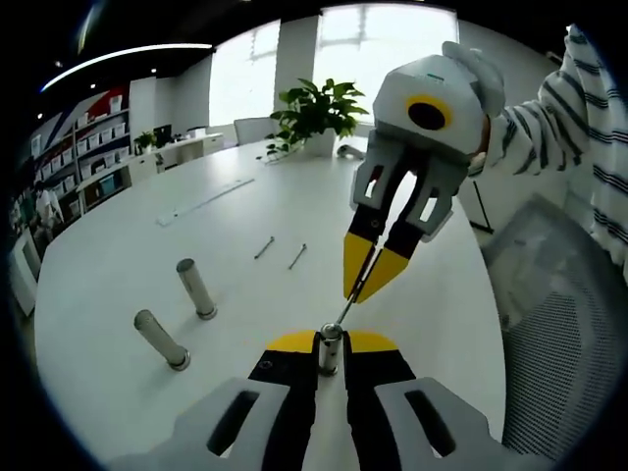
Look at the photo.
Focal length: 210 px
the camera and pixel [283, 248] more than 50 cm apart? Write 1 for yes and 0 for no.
0
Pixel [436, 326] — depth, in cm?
approximately 18.8 cm
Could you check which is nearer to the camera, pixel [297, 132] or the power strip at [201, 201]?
the power strip at [201, 201]
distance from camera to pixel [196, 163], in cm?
approximately 78.6 cm
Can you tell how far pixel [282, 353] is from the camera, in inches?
approximately 3.1 in
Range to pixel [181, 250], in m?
approximately 0.265 m
